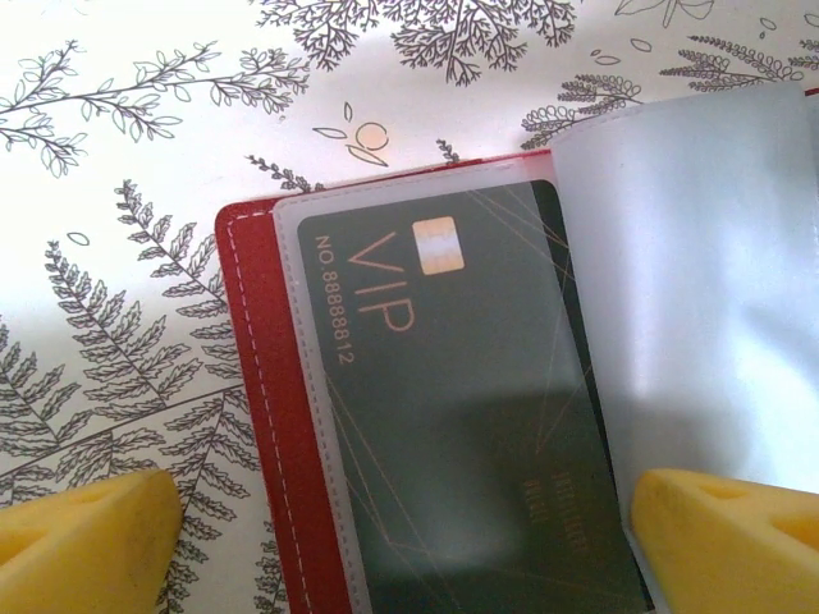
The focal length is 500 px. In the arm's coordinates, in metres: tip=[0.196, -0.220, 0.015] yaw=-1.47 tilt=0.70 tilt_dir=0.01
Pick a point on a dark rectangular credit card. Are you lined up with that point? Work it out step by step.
Dark rectangular credit card: at (435, 424)
Spot straight below the gripper: (423, 490)
Offset right in the picture ≈ 0.002 m
Offset up in the picture ≈ 0.013 m
Picture right, in the arm's axes = (cos(yaw), sin(yaw)) = (cos(-1.47), sin(-1.47)) = (0.101, -0.995)
Picture up, in the arm's axes = (-sin(yaw), cos(yaw)) = (0.995, 0.101)
Move = offset right × picture right + offset up × picture up = 0.002 × (0.101, -0.995) + 0.013 × (0.995, 0.101) = (0.013, -0.001) m
Target = tip + move = (0.196, -0.220) + (0.013, -0.001) = (0.209, -0.221) m
Distance to move = √(0.013² + (-0.001)²) = 0.013 m
Lined up (within 0.02 m)? 0.013 < 0.02, so yes
